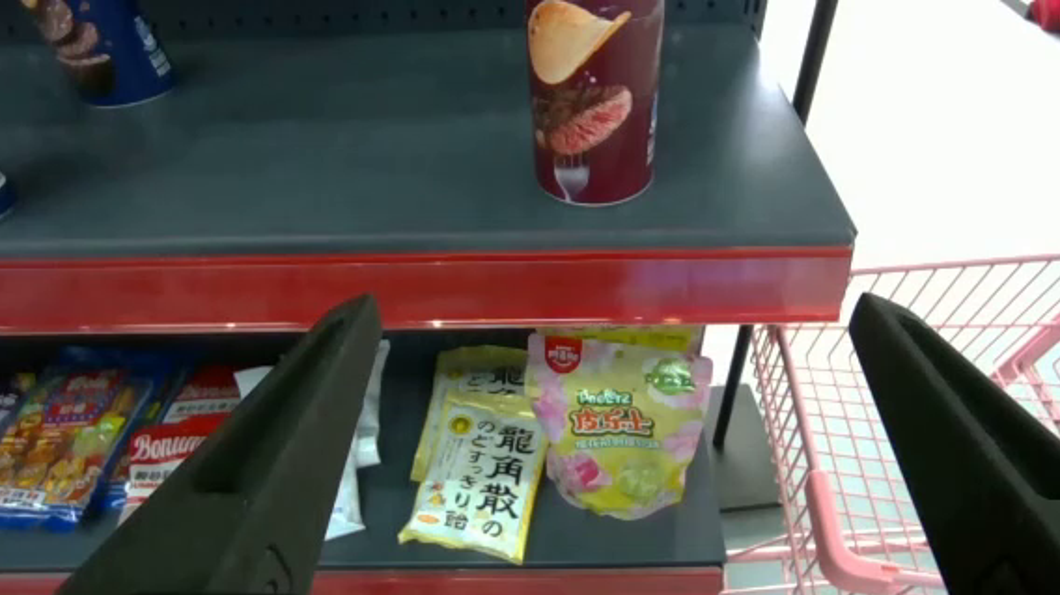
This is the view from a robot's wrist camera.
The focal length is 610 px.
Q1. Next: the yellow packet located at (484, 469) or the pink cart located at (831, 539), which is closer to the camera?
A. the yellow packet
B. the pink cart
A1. B

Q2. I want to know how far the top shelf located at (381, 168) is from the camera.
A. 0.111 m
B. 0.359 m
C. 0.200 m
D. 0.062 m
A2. B

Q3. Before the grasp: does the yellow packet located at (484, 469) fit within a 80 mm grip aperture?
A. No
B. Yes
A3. A

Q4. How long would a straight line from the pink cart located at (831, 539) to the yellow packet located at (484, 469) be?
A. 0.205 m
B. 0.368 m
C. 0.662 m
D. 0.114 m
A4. B

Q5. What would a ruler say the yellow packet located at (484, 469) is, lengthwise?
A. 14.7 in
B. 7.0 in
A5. B

